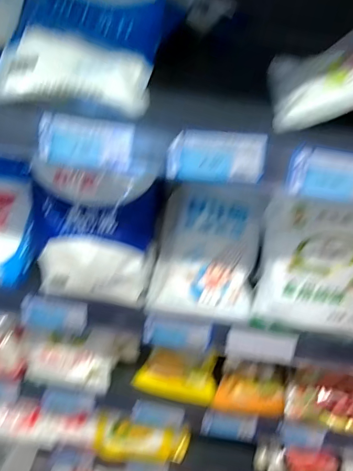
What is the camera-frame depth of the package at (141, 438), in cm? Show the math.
Opposite edges: (95, 440), (189, 443)
Actual span across the view ≈ 18.7 cm
Apparent span = √((189 - 95)² + (443 - 440)²) = 94 px
Focal length ≈ 380 px
Depth = focal length · actual span / apparent span = 380 · 18.7 / 94 = 75.6 cm
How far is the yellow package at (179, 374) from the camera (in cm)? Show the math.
Opposite edges: (133, 375), (216, 389)
Actual span across the view ≈ 14.5 cm
Apparent span = √((216 - 133)² + (389 - 375)²) = 84 px
Depth = focal length · actual span / apparent span = 380 · 14.5 / 84 = 65.6 cm
